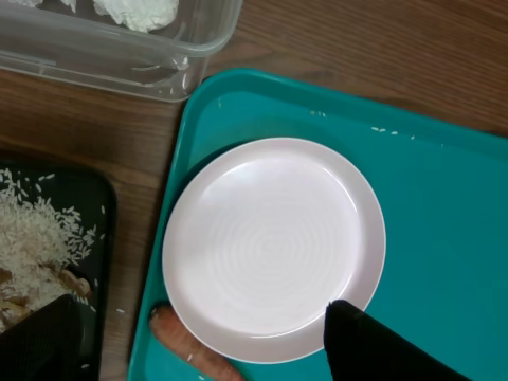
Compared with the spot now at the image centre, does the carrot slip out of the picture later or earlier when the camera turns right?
earlier

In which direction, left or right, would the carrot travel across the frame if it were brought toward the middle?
right

